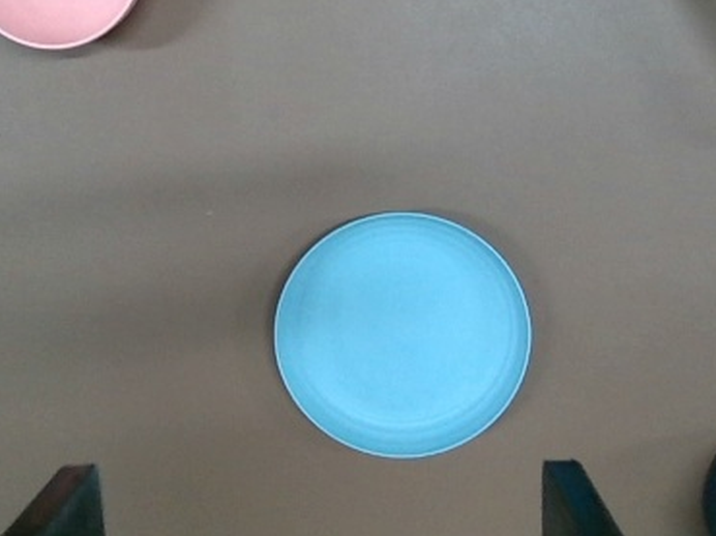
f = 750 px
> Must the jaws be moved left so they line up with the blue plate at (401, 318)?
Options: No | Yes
No
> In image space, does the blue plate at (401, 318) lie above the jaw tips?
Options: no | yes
yes
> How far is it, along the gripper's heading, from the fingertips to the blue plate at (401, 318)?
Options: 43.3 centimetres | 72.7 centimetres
43.3 centimetres
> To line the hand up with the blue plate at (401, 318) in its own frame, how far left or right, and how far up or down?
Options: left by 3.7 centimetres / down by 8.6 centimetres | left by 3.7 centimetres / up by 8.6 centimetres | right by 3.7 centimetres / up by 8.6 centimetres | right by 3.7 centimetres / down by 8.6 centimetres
right by 3.7 centimetres / down by 8.6 centimetres
